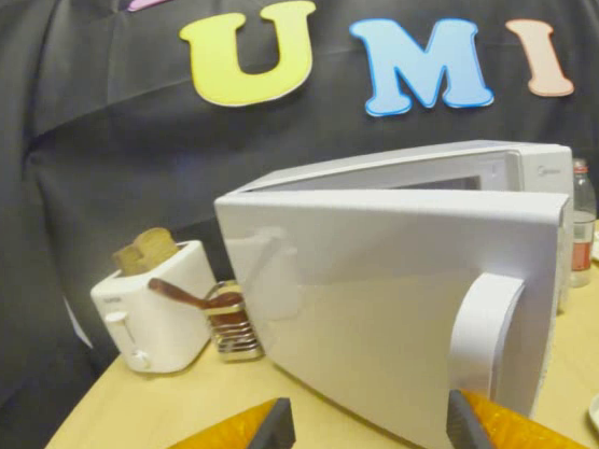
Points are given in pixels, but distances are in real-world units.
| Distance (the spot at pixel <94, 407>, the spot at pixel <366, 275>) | 0.511 m |
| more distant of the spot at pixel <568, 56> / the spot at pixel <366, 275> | the spot at pixel <568, 56> |
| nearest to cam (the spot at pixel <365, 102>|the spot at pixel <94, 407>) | the spot at pixel <94, 407> |
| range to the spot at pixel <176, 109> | 0.772 m |
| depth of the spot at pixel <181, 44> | 0.761 m |
